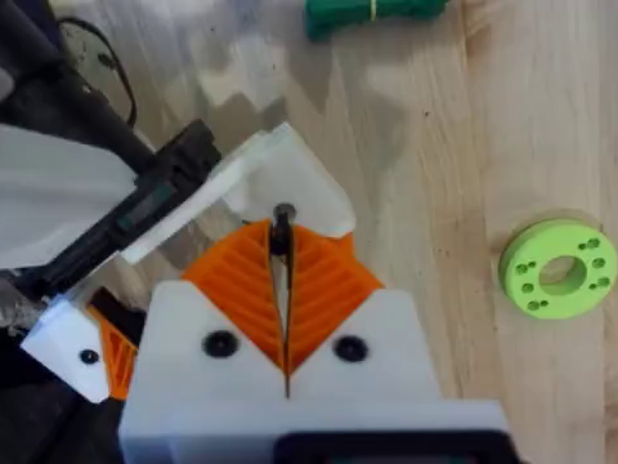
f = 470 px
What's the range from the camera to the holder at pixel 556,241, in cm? Roughly 39.2 centimeters.
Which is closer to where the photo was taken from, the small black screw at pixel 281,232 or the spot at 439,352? The small black screw at pixel 281,232 is closer to the camera.
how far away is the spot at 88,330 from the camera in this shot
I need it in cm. Estimated at 23.0 centimeters.
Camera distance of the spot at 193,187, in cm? About 18.6 centimeters.
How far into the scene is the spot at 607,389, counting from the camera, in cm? Close to 47.6 centimeters.
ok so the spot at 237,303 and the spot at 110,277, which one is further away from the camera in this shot The spot at 110,277 sits farther back.
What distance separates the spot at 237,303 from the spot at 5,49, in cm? Around 13.4 centimeters.
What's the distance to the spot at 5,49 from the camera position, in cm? Close to 17.4 centimeters.
